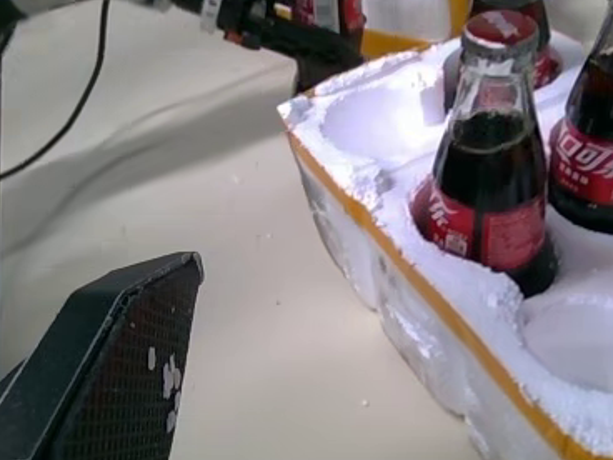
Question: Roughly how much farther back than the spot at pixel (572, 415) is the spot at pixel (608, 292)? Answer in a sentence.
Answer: It's 0.079 metres farther away.

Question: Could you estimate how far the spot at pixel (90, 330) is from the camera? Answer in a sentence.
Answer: It's 0.071 metres away.

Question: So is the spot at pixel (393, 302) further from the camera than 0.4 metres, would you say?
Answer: No.

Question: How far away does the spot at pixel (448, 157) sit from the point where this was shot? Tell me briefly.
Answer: Around 0.270 metres.

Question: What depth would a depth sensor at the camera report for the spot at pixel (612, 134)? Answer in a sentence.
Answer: It's about 0.286 metres away.

